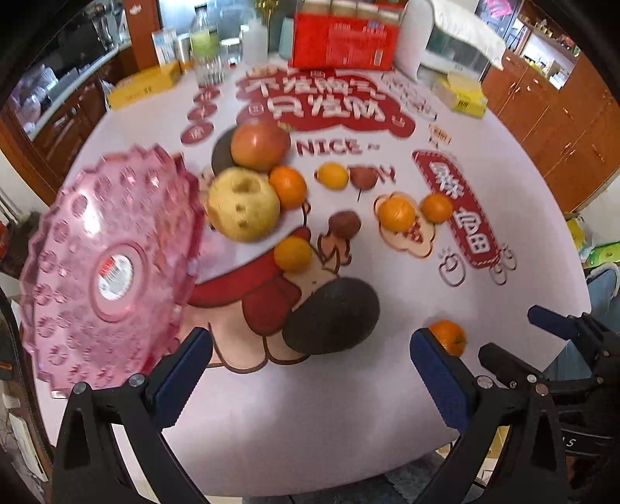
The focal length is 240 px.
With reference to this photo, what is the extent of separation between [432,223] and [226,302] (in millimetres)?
260

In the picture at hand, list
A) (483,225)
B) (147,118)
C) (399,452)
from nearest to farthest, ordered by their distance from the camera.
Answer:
(399,452) → (483,225) → (147,118)

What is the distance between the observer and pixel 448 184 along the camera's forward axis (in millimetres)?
309

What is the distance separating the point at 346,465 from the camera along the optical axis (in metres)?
0.16

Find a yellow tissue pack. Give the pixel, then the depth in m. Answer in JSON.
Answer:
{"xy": [463, 95], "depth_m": 0.392}

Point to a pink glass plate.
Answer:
[108,267]

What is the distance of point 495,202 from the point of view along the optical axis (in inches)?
12.31

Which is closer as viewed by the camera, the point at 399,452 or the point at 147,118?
the point at 399,452

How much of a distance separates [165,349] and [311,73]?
57.5 cm

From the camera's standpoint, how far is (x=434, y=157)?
331 mm

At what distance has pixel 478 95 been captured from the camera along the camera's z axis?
0.39 m

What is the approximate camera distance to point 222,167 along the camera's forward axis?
0.820 ft

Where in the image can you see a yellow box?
[145,87]

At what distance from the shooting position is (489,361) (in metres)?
0.11

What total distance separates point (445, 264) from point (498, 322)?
0.11m

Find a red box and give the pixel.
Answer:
[344,39]

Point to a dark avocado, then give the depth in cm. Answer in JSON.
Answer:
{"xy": [331, 316], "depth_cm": 17.5}

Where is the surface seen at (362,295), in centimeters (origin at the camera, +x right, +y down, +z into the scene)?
(4.2, 2.5, 18.4)

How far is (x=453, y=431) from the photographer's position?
0.18 m

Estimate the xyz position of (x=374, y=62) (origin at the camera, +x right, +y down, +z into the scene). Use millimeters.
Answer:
(170, -513, 432)

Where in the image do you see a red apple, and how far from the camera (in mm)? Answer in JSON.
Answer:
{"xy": [259, 145], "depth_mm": 232}

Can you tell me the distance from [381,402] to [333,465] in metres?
0.08

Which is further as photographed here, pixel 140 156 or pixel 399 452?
pixel 140 156
